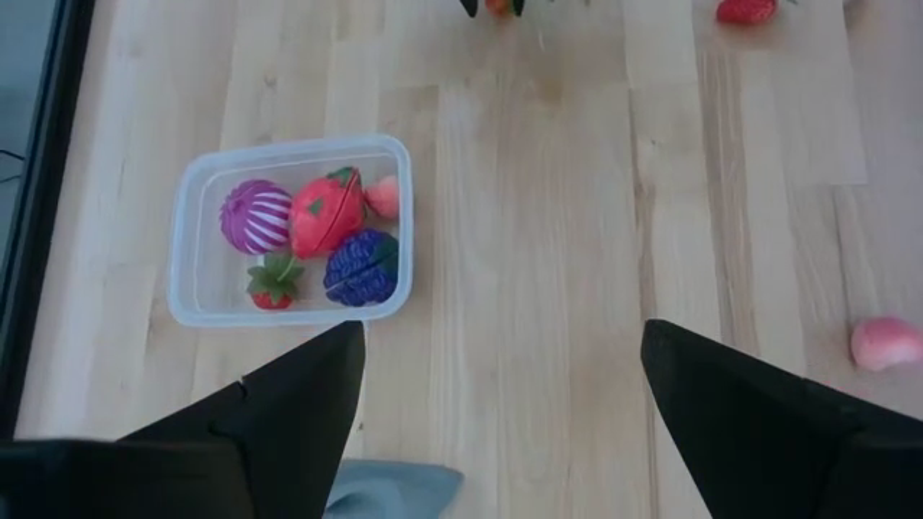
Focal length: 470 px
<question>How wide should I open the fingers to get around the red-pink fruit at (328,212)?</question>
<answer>approx. 5.2 centimetres</answer>
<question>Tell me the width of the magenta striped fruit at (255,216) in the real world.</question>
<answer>approx. 4.8 centimetres</answer>
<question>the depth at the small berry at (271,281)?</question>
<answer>approx. 32.4 centimetres</answer>
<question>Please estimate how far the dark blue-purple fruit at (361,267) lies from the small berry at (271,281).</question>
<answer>approx. 7.4 centimetres</answer>
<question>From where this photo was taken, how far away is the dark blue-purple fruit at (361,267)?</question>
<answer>approx. 29.6 centimetres</answer>
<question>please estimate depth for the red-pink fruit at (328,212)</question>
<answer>approx. 31.0 centimetres</answer>
